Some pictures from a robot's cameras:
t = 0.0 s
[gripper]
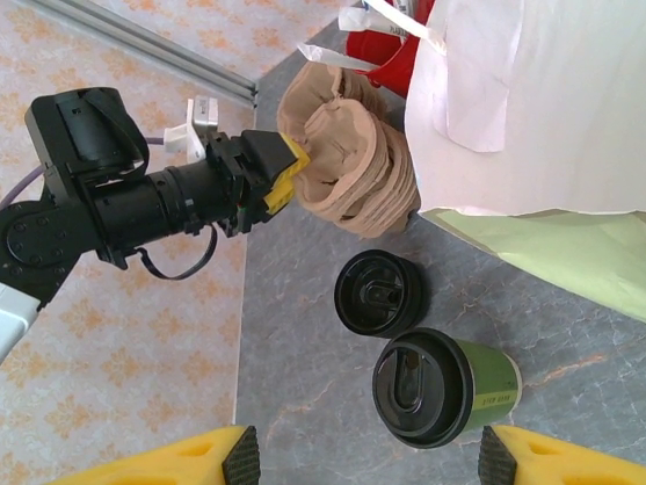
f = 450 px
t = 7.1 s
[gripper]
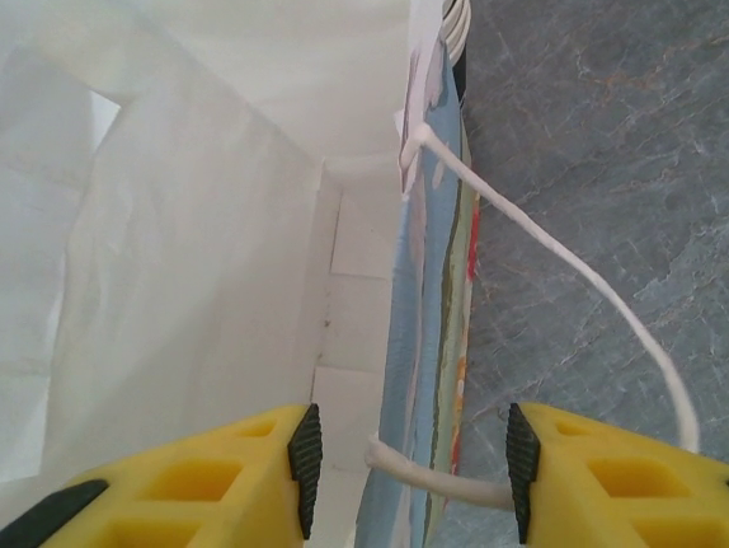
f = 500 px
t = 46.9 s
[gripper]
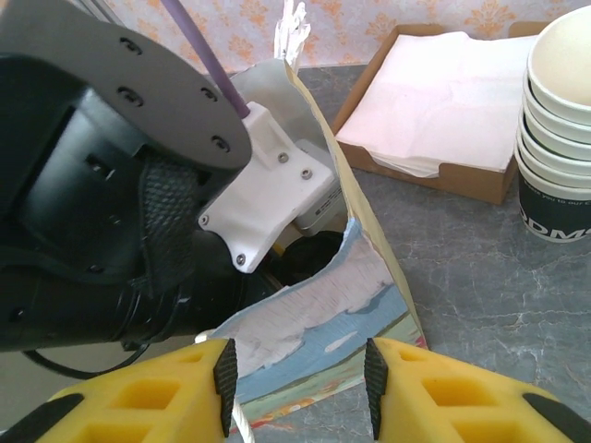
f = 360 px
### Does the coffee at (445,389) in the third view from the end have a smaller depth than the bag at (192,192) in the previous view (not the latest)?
No

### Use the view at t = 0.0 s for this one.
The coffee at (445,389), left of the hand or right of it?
Right

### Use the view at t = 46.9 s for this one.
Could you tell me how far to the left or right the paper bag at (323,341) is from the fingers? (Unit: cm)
1.3 cm right

